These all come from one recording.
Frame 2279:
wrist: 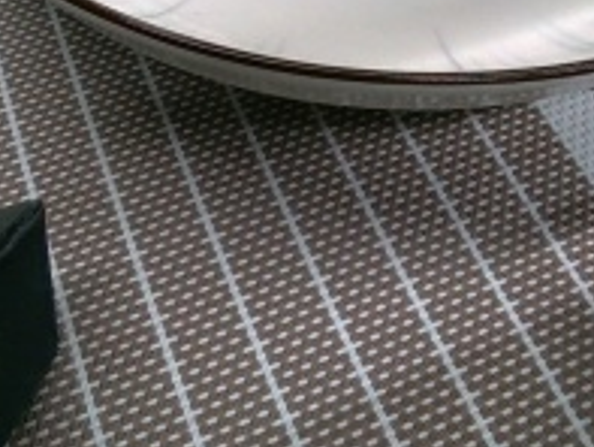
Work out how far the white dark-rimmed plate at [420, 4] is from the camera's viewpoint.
Approximately 4.7 in
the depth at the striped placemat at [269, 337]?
Approximately 3.9 in
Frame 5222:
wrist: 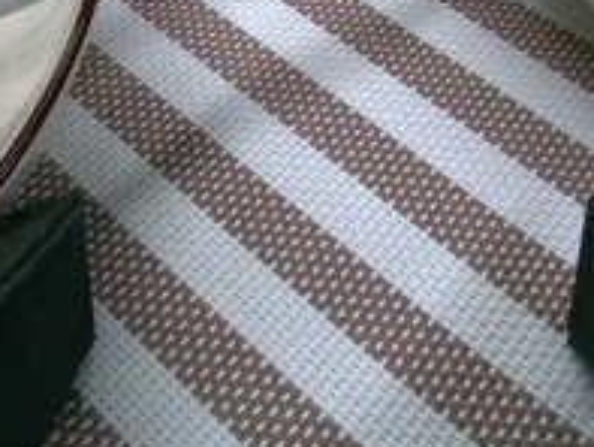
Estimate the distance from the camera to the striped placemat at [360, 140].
Approximately 4.7 in
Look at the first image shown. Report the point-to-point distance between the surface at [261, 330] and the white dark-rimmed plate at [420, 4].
Approximately 2.6 in
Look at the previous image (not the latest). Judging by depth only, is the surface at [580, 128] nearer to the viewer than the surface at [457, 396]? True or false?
False
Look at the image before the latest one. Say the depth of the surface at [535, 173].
Approximately 4.5 in
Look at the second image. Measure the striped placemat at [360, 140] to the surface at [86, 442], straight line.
Approximately 2.6 in
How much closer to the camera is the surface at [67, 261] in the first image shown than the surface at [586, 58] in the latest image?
1.0 in
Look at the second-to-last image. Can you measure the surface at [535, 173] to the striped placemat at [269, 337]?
Approximately 2.1 in
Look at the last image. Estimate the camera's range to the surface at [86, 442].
Approximately 3.7 in
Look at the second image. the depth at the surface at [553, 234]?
Approximately 4.4 in
